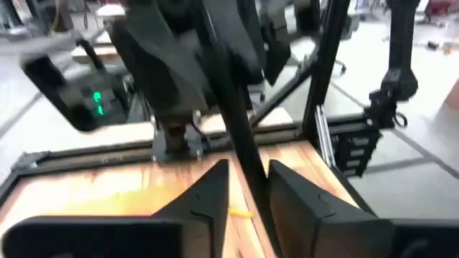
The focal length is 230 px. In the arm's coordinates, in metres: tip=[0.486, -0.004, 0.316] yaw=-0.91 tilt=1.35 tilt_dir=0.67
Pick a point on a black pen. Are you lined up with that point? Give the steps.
Black pen: pixel (243, 144)
Going straight down, the gripper lands at: (252, 171)
Error right in the picture ≈ -0.004 m
Error up in the picture ≈ -0.001 m
Picture right, in the arm's axes = (cos(yaw), sin(yaw)) = (cos(-0.91), sin(-0.91)) = (0.614, -0.790)
Picture up, in the arm's axes = (-sin(yaw), cos(yaw)) = (0.790, 0.614)
Move = error right · picture right + error up · picture up = -0.004 · (0.614, -0.790) + (-0.001) · (0.790, 0.614) = (-0.003, 0.003) m
New position = tip + move = (0.486, -0.004) + (-0.003, 0.003) = (0.483, -0.001) m
Length of the move = √((-0.003)² + 0.003²) = 0.004 m
Lined up (within 0.02 m)? 0.004 < 0.02, so yes
